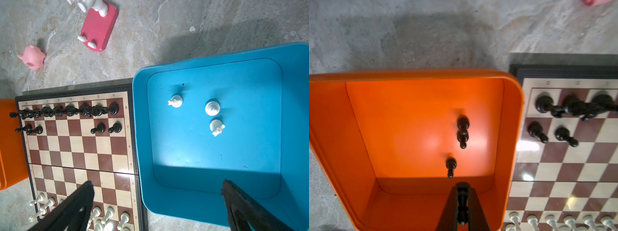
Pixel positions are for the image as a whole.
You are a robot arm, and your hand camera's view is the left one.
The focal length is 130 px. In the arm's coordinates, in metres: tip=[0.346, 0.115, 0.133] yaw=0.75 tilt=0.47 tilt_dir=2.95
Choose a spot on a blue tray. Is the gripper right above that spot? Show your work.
Blue tray: at (299, 84)
Spot straight below the gripper: (177, 139)
Error right in the picture ≈ 0.132 m
Error up in the picture ≈ 0.075 m
Picture right, in the arm's axes = (cos(yaw), sin(yaw)) = (cos(0.75), sin(0.75)) = (0.732, 0.682)
Picture up, in the arm's axes = (-sin(yaw), cos(yaw)) = (-0.682, 0.732)
Move = error right * picture right + error up * picture up = 0.132 * (0.732, 0.682) + 0.075 * (-0.682, 0.732) = (0.045, 0.145) m
Goal = tip + move = (0.346, 0.115) + (0.045, 0.145) = (0.391, 0.260) m
Length of the move = sqrt(0.045^2 + 0.145^2) = 0.152 m
Lined up (within 0.02 m)? 0.152 >= 0.02, so no
